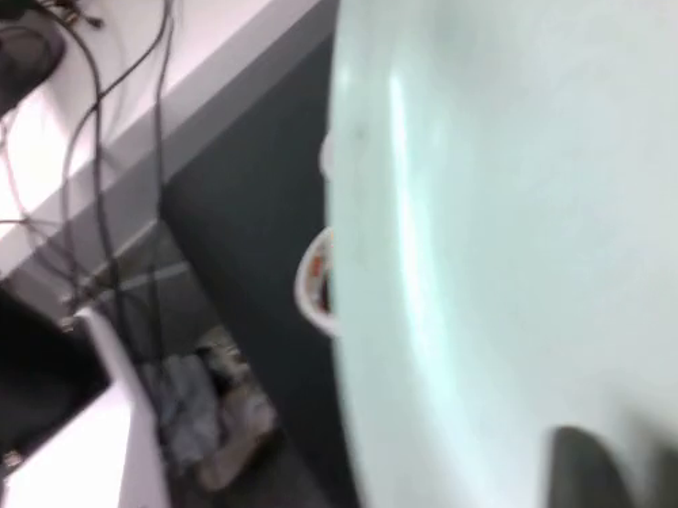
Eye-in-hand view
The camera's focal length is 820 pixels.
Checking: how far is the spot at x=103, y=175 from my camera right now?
Approximately 77.4 centimetres
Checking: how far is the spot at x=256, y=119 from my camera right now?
Approximately 68.4 centimetres
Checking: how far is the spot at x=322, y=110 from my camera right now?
Approximately 65.0 centimetres
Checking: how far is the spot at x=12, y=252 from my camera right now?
Approximately 76.8 centimetres
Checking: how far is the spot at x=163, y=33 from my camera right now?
Approximately 81.2 centimetres
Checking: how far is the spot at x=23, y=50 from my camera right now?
Approximately 88.5 centimetres
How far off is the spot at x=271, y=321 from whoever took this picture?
Approximately 55.8 centimetres
